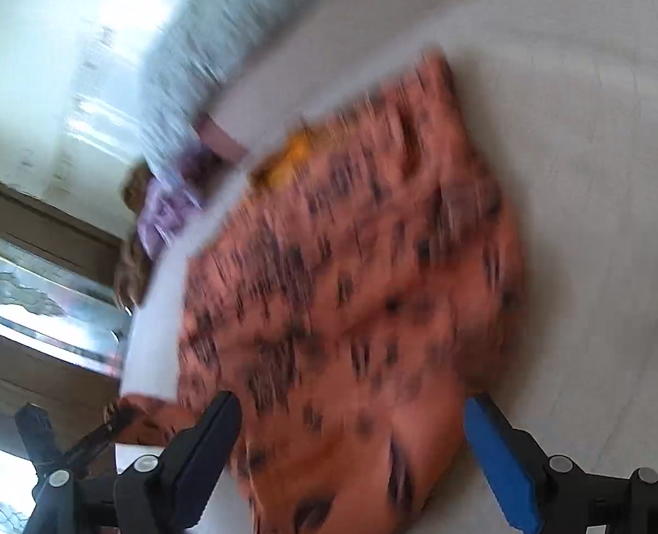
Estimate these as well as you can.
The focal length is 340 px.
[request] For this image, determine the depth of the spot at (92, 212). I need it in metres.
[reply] 1.189 metres
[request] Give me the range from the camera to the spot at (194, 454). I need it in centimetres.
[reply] 7.4 centimetres
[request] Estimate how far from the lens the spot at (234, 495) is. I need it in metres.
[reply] 0.260 metres
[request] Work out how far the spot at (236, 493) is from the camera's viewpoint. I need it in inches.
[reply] 10.3 inches
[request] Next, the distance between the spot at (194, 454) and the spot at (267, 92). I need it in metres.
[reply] 0.617 metres
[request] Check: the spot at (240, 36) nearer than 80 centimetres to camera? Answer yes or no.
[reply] yes
